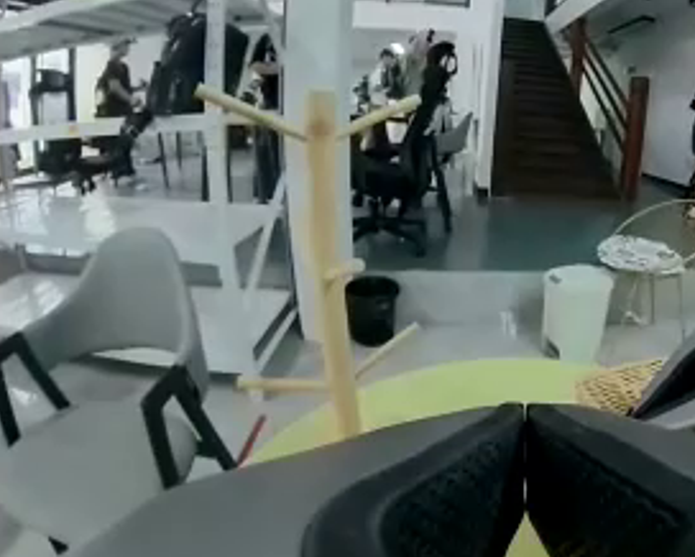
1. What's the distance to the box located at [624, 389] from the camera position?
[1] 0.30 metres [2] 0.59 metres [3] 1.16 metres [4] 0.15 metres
[1] 0.30 metres
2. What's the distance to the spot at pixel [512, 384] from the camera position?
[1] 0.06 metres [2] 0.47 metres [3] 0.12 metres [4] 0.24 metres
[2] 0.47 metres
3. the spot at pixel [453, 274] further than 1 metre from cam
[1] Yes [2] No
[1] Yes
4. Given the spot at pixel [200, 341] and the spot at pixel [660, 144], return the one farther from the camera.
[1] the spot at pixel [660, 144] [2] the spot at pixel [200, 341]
[1] the spot at pixel [660, 144]
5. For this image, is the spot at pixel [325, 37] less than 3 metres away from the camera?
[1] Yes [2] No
[1] Yes
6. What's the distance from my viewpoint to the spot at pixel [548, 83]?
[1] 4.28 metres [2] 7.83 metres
[1] 4.28 metres
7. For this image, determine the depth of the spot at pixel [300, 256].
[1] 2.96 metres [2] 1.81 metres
[2] 1.81 metres
